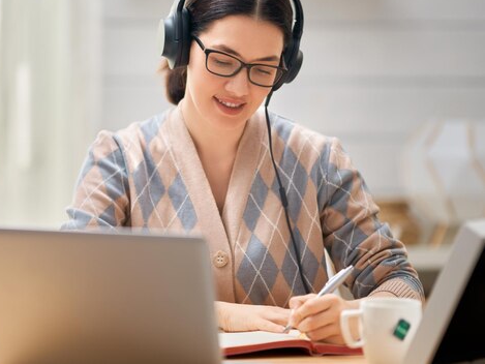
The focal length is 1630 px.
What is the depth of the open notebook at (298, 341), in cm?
188.3
